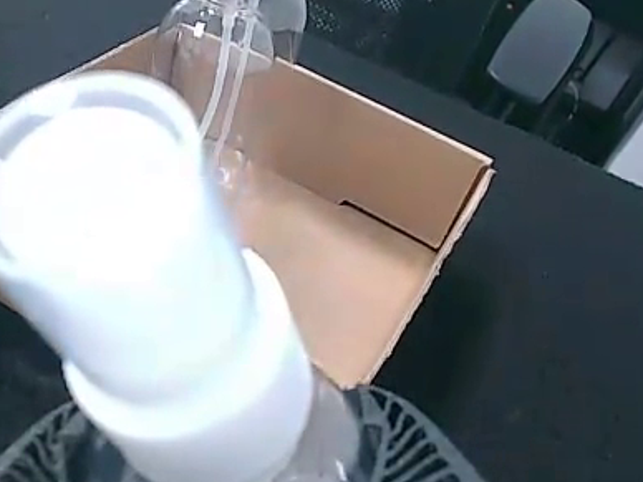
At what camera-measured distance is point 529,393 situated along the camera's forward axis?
0.939 feet

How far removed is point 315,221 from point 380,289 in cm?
4.4

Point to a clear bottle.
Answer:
[130, 236]

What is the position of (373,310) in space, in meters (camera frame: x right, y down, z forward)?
(0.021, 0.028, 0.300)

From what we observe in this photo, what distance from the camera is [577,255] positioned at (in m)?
0.355

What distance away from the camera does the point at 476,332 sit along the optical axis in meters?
0.302

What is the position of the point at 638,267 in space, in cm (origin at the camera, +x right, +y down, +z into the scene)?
(14.5, 1.3, 36.0)

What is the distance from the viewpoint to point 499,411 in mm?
276

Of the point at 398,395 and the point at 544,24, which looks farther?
the point at 544,24

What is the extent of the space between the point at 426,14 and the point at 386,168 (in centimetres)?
34.7

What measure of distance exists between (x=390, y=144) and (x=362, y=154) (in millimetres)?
14

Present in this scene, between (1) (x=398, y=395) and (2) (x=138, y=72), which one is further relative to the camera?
(2) (x=138, y=72)

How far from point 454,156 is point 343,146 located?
0.158 feet

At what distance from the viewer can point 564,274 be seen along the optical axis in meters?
0.343

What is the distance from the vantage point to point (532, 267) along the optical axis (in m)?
0.340

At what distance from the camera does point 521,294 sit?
0.325 metres

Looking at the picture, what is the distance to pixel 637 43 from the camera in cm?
137.5
